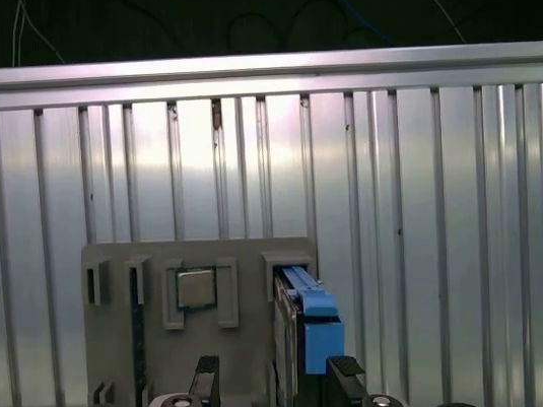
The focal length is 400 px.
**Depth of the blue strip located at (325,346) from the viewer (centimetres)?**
20.6 cm

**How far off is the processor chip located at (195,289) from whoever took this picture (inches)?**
13.5 in

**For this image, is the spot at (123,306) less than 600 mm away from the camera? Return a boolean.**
true

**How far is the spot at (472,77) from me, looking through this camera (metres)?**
0.379 m

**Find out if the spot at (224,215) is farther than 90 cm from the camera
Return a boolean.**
false

